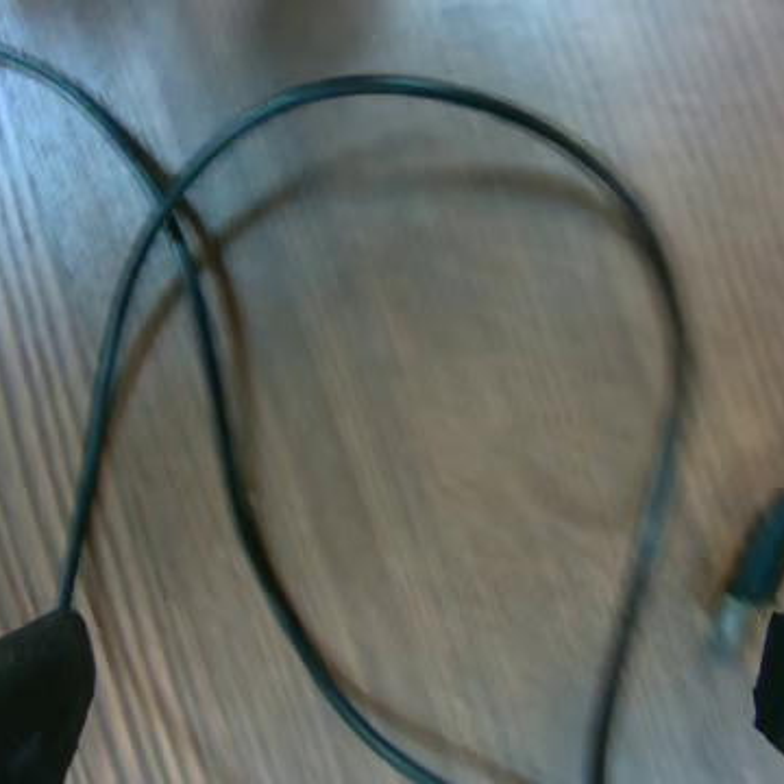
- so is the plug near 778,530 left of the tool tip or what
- no
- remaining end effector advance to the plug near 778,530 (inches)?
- I'd say 1.7 inches.
